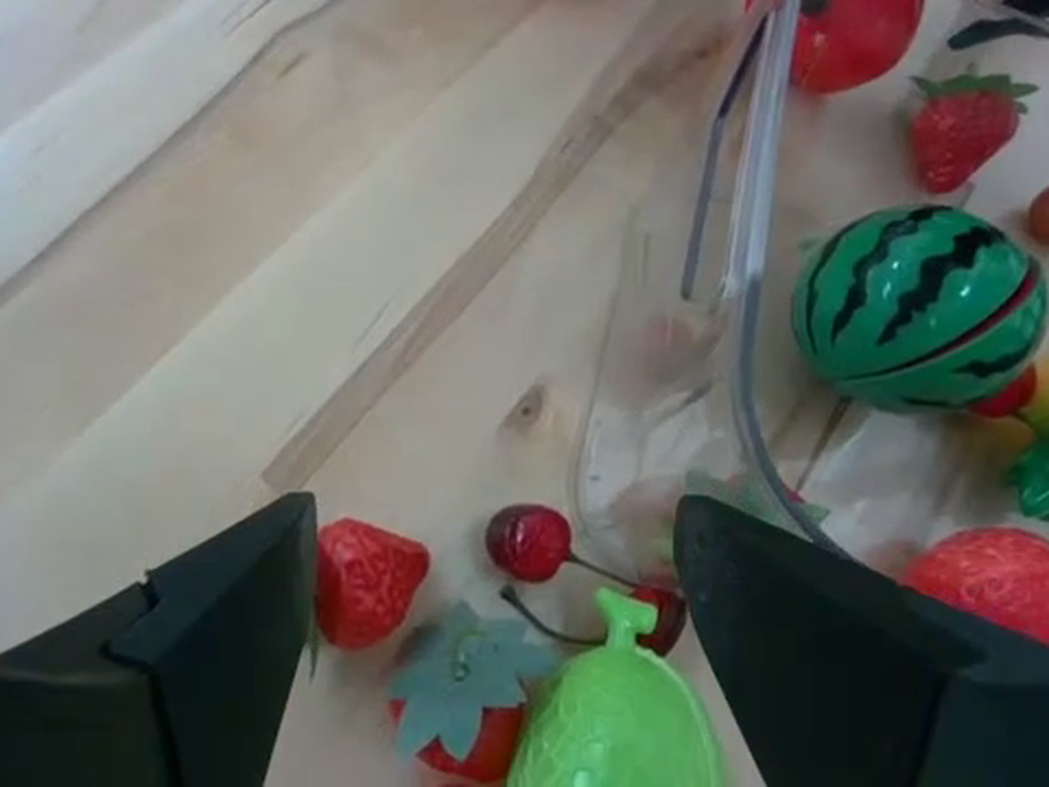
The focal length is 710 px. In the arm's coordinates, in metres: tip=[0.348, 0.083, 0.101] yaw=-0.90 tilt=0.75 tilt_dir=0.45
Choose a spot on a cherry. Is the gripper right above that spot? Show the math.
Cherry: pixel (527, 536)
Spot straight below the gripper: (416, 585)
Offset right in the picture ≈ 0.030 m
Offset up in the picture ≈ 0.013 m
Picture right, in the arm's axes = (cos(yaw), sin(yaw)) = (cos(-0.90), sin(-0.90)) = (0.622, -0.783)
Picture up, in the arm's axes = (-sin(yaw), cos(yaw)) = (0.783, 0.622)
Move = offset right * picture right + offset up * picture up = 0.030 * (0.622, -0.783) + 0.013 * (0.783, 0.622) = (0.029, -0.015) m
New position = tip + move = (0.348, 0.083) + (0.029, -0.015) = (0.377, 0.068) m
Distance to move = sqrt(0.029^2 + (-0.015)^2) = 0.033 m
Lined up (within 0.02 m)? 0.033 >= 0.02, so no
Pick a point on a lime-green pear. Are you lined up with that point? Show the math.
Lime-green pear: pixel (615, 711)
Spot straight below the gripper: (416, 585)
Offset right in the picture ≈ 0.045 m
Offset up in the picture ≈ -0.029 m
Picture right, in the arm's axes = (cos(yaw), sin(yaw)) = (cos(-0.90), sin(-0.90)) = (0.622, -0.783)
Picture up, in the arm's axes = (-sin(yaw), cos(yaw)) = (0.783, 0.622)
Move = offset right * picture right + offset up * picture up = 0.045 * (0.622, -0.783) + (-0.029) * (0.783, 0.622) = (0.005, -0.053) m
New position = tip + move = (0.348, 0.083) + (0.005, -0.053) = (0.353, 0.030) m
Distance to move = sqrt(0.005^2 + (-0.053)^2) = 0.053 m
Lined up (within 0.02 m)? 0.053 >= 0.02, so no
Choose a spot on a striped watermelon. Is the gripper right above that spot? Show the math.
Striped watermelon: pixel (914, 296)
Spot straight below the gripper: (416, 585)
Offset right in the picture ≈ 0.127 m
Offset up in the picture ≈ 0.073 m
Picture right, in the arm's axes = (cos(yaw), sin(yaw)) = (cos(-0.90), sin(-0.90)) = (0.622, -0.783)
Picture up, in the arm's axes = (-sin(yaw), cos(yaw)) = (0.783, 0.622)
Move = offset right * picture right + offset up * picture up = 0.127 * (0.622, -0.783) + 0.073 * (0.783, 0.622) = (0.136, -0.054) m
New position = tip + move = (0.348, 0.083) + (0.136, -0.054) = (0.484, 0.029) m
Distance to move = sqrt(0.136^2 + (-0.054)^2) = 0.146 m
Lined up (within 0.02 m)? 0.146 >= 0.02, so no
